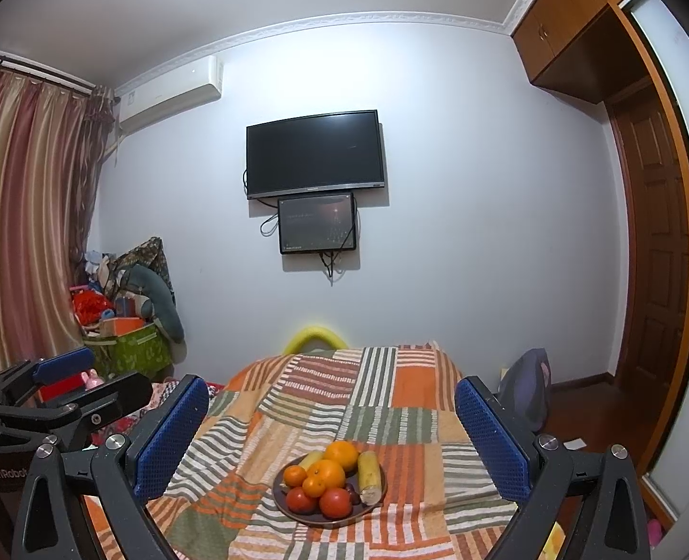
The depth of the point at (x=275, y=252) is 156 centimetres.
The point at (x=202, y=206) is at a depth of 157 centimetres.
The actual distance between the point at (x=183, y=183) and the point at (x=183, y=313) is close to 82 centimetres.
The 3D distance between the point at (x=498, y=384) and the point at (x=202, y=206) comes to 206 centimetres.
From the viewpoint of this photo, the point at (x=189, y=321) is 165 centimetres away.
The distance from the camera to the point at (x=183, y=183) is 157 centimetres.
